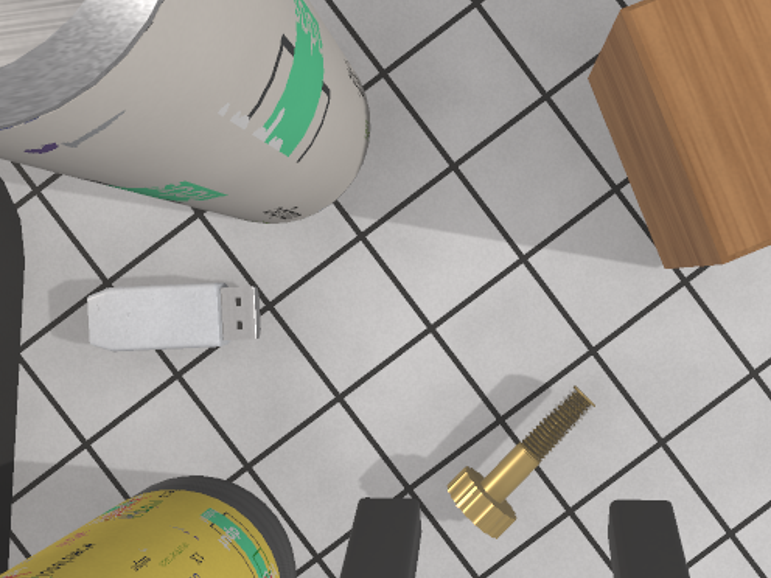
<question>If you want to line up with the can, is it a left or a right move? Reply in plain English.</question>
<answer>The side of the gripper that the can is on is the left.</answer>
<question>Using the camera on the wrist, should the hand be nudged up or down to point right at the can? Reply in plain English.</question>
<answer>In this camera frame, the fingers aim at the can once they move up.</answer>
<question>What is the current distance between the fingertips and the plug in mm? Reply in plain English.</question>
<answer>The plug sits 126 millimetres from the gripper's fingertips.</answer>
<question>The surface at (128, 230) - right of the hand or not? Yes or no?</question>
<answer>No.</answer>
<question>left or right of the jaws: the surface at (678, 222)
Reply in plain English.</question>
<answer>The surface at (678, 222) lies to the gripper's right.</answer>
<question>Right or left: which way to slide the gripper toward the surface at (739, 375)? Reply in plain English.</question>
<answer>Relative to the end effector, the surface at (739, 375) falls on the right.</answer>
